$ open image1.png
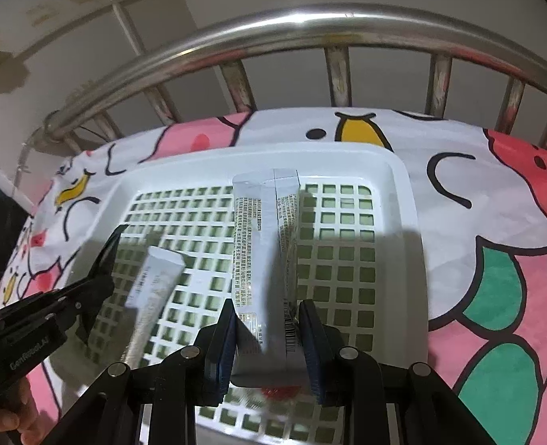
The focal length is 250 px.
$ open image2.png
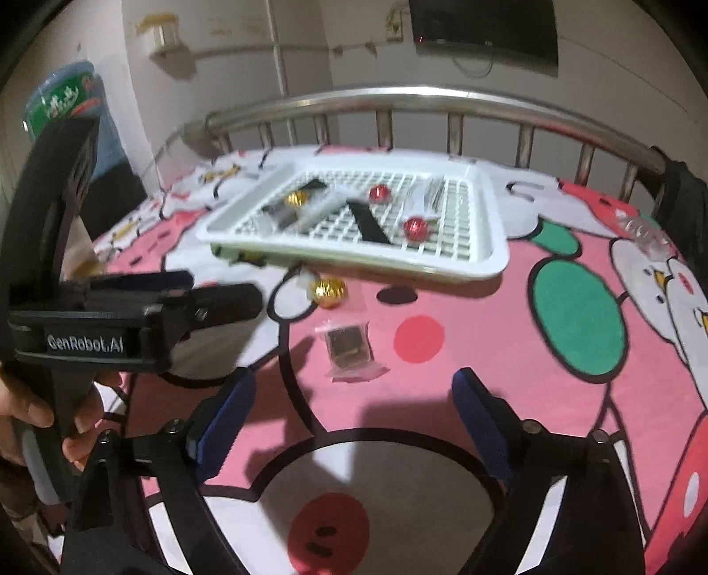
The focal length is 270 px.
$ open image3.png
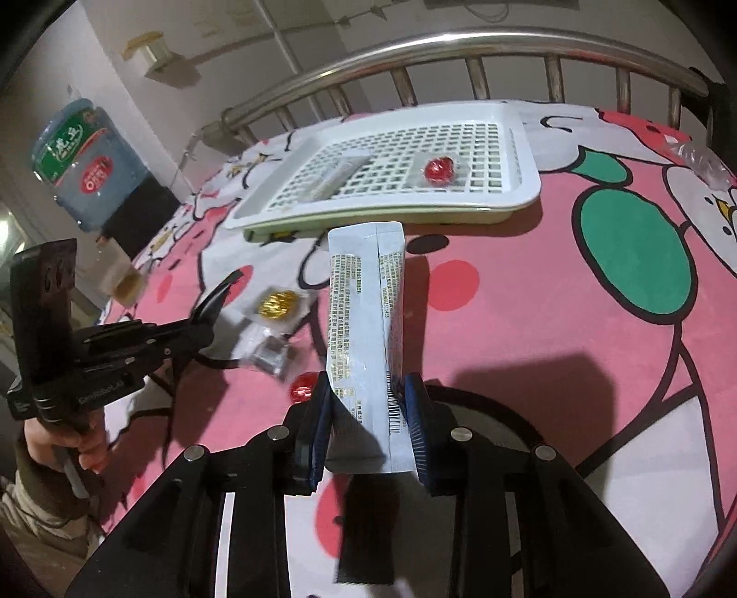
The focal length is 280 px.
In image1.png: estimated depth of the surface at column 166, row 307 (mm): 174
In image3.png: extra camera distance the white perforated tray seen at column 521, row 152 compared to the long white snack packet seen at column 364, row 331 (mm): 62
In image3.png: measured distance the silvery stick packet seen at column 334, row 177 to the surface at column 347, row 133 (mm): 169
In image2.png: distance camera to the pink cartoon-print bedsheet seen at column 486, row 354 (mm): 170
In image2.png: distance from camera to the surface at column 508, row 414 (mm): 72
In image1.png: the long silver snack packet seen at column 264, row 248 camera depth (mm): 122
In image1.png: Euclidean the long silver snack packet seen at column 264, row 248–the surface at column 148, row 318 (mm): 114
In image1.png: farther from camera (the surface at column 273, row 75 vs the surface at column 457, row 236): surface at column 273, row 75
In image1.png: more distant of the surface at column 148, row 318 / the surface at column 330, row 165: surface at column 330, row 165
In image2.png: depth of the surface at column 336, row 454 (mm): 136
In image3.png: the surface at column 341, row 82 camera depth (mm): 414
